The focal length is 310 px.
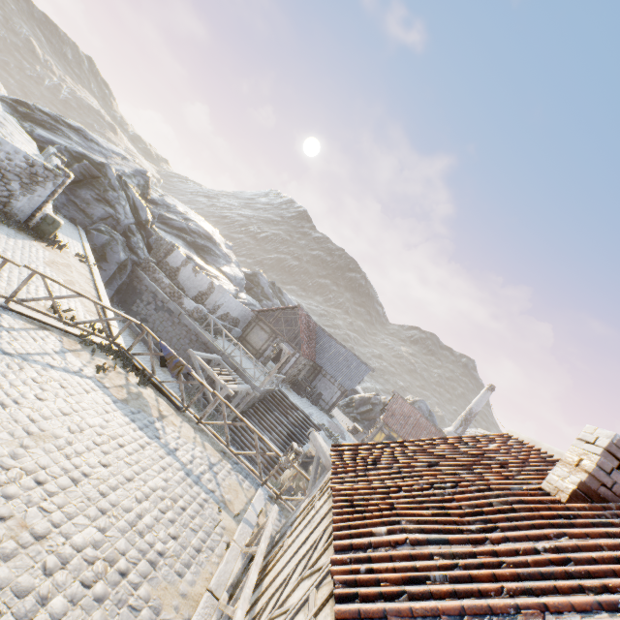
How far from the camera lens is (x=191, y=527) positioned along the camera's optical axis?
21.4ft

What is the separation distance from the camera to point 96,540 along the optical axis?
4.95 meters

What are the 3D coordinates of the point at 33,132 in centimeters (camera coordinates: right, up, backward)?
(-2003, 1288, -2245)

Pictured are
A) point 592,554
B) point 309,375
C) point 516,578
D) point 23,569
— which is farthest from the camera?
point 309,375

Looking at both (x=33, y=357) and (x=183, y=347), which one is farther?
(x=183, y=347)

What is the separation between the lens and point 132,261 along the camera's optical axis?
23594 mm

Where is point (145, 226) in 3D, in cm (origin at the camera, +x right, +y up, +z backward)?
(-1349, 688, -2547)

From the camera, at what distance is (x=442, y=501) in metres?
4.48

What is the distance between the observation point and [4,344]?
7.12 metres

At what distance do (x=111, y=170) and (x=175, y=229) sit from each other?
1024 cm

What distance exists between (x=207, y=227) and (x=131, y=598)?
39.8 meters

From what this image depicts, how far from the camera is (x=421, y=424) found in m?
29.3

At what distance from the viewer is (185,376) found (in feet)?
67.6

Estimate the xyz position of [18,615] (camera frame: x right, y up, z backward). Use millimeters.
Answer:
(-3406, -3576, -3627)

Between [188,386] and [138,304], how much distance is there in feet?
25.2

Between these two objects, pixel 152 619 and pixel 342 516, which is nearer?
pixel 342 516

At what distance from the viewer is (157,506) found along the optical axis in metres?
6.36

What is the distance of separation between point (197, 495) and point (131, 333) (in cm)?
1737

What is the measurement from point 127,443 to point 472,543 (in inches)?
283

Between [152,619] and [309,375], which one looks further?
[309,375]

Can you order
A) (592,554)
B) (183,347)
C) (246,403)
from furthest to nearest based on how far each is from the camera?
(183,347) > (246,403) > (592,554)

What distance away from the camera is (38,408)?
20.7 feet

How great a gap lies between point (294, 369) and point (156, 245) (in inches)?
618
